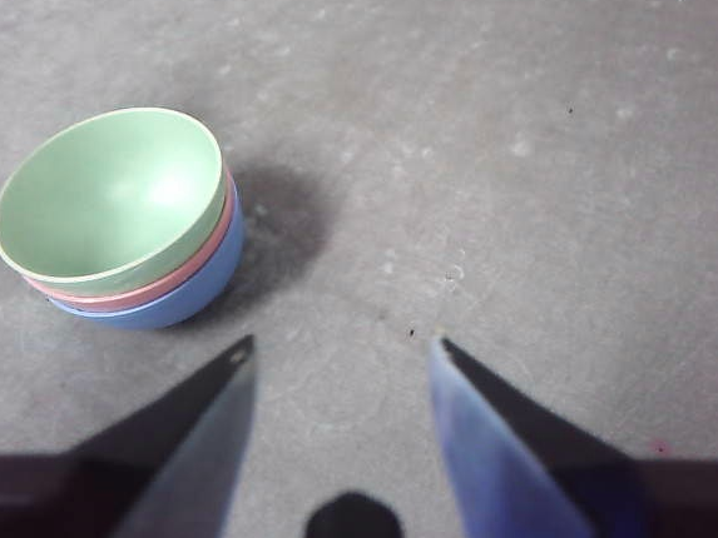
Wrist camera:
Would a gripper nudging the green bowl near <115, 200> straight to the image's closest side edge push it left or right? -> left
Is the green bowl near <115, 200>'s pixel x-coordinate less than half the image width? -> yes
Sorting detections by x descending, would the blue bowl near <174, 307> come before or after an object sitting exactly at the image centre? -> after
Does the left half of the photo contain more or less of the blue bowl near <174, 307> than the right half? -> more
